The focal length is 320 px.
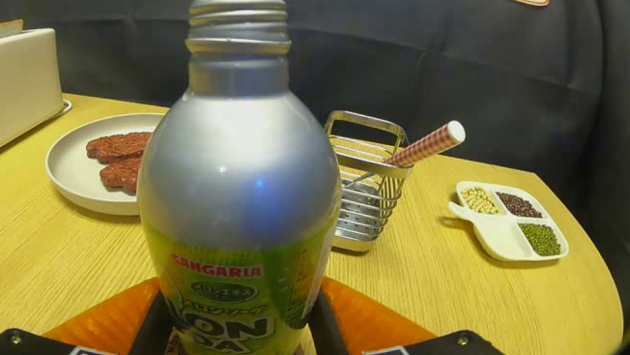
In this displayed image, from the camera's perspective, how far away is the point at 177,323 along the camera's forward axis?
0.11 meters

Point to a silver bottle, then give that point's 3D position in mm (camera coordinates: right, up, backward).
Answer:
(238,182), at (-18, -1, -71)

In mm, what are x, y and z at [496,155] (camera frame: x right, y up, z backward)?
(390, 45, -591)

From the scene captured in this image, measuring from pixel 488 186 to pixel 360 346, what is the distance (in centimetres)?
36.1

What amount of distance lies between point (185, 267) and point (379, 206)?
214 mm

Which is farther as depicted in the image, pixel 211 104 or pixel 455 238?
pixel 455 238

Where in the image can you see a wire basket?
(369, 188)

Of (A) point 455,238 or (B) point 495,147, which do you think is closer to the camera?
(A) point 455,238

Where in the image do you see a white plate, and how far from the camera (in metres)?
(77, 179), 0.260 metres

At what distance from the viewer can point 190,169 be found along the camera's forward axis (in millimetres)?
71

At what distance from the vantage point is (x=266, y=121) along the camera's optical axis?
0.252ft

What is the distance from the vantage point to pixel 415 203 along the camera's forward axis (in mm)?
343

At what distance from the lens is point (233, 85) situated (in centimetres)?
7.4

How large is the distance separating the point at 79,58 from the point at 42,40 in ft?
0.95

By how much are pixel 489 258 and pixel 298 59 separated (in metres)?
0.48

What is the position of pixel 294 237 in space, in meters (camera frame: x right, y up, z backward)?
(-0.005, -0.018, -0.080)

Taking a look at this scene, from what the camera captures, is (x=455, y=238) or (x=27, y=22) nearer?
(x=455, y=238)

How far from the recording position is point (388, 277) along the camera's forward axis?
0.797 feet

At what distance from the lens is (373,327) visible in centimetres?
10.4

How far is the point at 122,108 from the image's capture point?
460 millimetres
